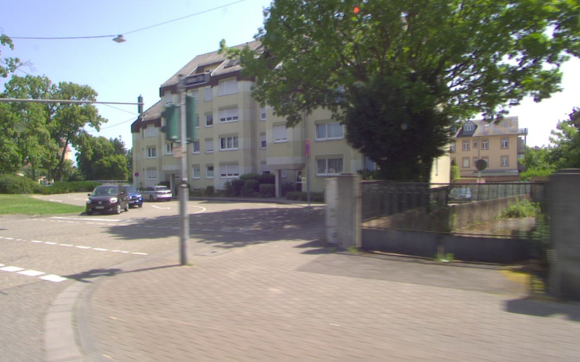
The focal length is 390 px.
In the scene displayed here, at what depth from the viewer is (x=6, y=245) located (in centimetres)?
950

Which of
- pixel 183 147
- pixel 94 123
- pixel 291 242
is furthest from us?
pixel 94 123

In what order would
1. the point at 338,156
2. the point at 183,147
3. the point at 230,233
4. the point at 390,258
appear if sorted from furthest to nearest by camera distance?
1. the point at 338,156
2. the point at 230,233
3. the point at 390,258
4. the point at 183,147

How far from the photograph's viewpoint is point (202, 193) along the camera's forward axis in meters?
39.6

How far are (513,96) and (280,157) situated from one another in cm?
1793

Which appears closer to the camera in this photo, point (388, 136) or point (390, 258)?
point (390, 258)

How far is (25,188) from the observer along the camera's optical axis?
5082cm

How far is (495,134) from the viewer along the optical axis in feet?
265

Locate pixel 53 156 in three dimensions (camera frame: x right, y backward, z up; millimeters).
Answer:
(-36238, -56576, 3584)

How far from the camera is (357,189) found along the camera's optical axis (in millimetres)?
8094

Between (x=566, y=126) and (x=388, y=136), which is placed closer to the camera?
(x=388, y=136)

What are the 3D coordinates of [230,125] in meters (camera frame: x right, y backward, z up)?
(-6.01, -38.61, 5.36)

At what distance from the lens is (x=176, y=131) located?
6864 millimetres

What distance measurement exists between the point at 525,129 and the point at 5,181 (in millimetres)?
91507

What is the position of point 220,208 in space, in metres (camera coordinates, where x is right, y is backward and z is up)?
(-4.40, -24.08, -1.66)

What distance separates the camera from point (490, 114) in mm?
17017

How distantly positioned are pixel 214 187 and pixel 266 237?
28498 mm

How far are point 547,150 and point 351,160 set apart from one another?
3146cm

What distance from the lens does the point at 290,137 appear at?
31175 mm

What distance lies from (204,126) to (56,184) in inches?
1263

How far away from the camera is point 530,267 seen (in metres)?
6.70

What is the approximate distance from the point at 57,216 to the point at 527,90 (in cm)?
2240

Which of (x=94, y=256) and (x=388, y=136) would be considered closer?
(x=94, y=256)
